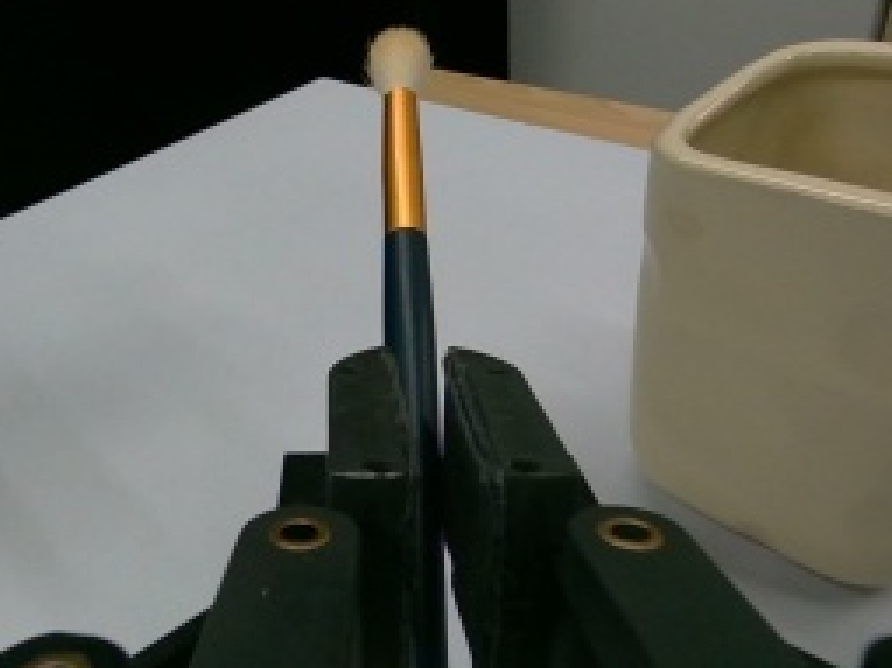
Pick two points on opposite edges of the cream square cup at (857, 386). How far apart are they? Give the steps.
Actual size ~ 13.1 cm
Endpoints: (843, 580), (884, 43)
Size in pixels = sqrt((884 - 843)**2 + (580 - 43)**2) = 539 px
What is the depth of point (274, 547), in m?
0.067
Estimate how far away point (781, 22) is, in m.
1.248
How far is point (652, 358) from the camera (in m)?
0.195
